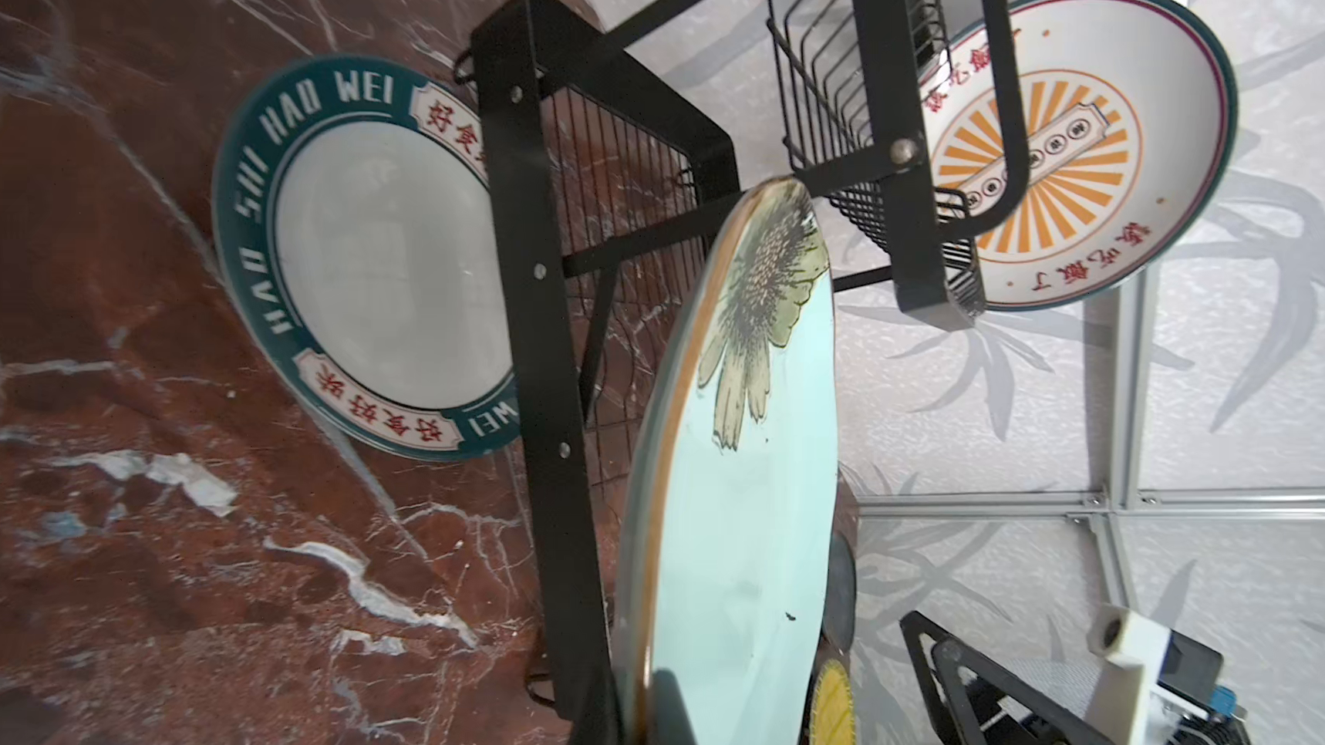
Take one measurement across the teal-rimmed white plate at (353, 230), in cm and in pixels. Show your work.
Real span ≈ 17.9 cm
Edge pixels: (331, 56), (383, 449)
Span in pixels = √((383 - 331)² + (449 - 56)²) = 396 px
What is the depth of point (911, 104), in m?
0.19
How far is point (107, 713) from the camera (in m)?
0.18
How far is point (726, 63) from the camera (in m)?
0.51
